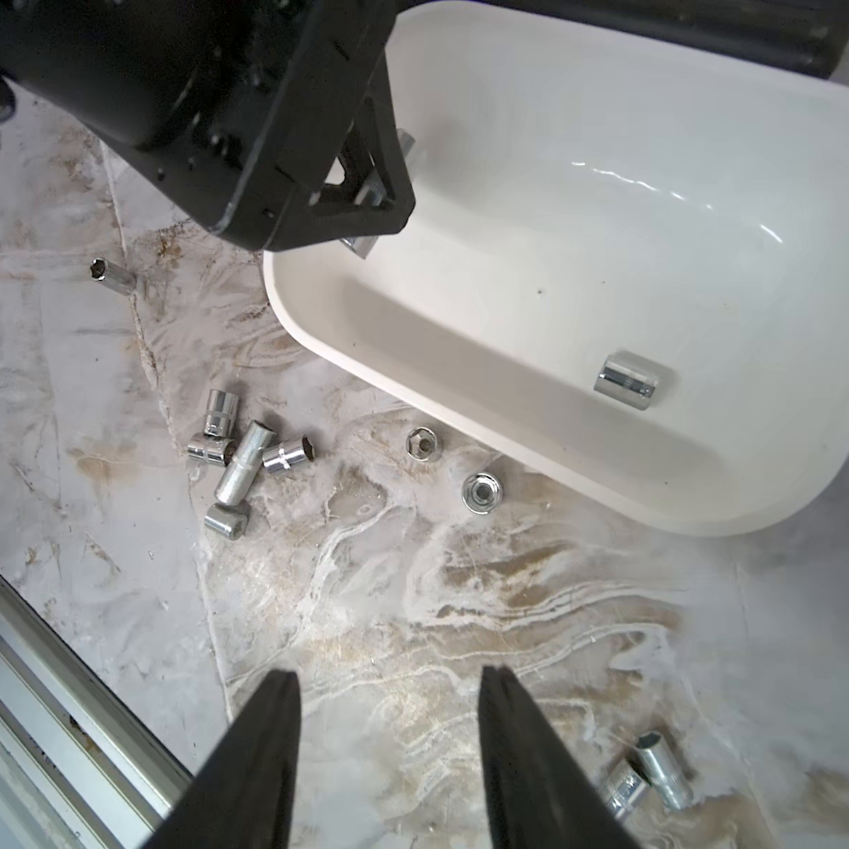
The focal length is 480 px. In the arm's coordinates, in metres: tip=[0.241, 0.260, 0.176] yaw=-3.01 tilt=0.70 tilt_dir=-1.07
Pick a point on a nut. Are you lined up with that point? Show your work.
Nut: pixel (422, 443)
Spot straight below the gripper: (484, 583)
Error right in the picture ≈ -0.030 m
Error up in the picture ≈ 0.066 m
Picture right, in the arm's axes = (cos(yaw), sin(yaw)) = (cos(-3.01), sin(-3.01)) = (-0.991, -0.131)
Picture up, in the arm's axes = (-sin(yaw), cos(yaw)) = (0.131, -0.991)
Move = error right × picture right + error up × picture up = -0.030 × (-0.991, -0.131) + 0.066 × (0.131, -0.991) = (0.038, -0.061) m
Target = tip + move = (0.241, 0.260) + (0.038, -0.061) = (0.279, 0.199) m
Distance to move = √(0.038² + (-0.061)²) = 0.072 m
Lined up (within 0.02 m)? 0.072 ≥ 0.02, so no
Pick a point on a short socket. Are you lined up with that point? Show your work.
Short socket: pixel (295, 452)
Spot straight below the gripper: (484, 583)
Error right in the picture ≈ -0.101 m
Error up in the picture ≈ 0.064 m
Picture right, in the arm's axes = (cos(yaw), sin(yaw)) = (cos(-3.01), sin(-3.01)) = (-0.991, -0.131)
Picture up, in the arm's axes = (-sin(yaw), cos(yaw)) = (0.131, -0.991)
Move = error right × picture right + error up × picture up = -0.101 × (-0.991, -0.131) + 0.064 × (0.131, -0.991) = (0.108, -0.050) m
Target = tip + move = (0.241, 0.260) + (0.108, -0.050) = (0.349, 0.210) m
Distance to move = √(0.108² + (-0.050)²) = 0.119 m
Lined up (within 0.02 m)? 0.119 ≥ 0.02, so no
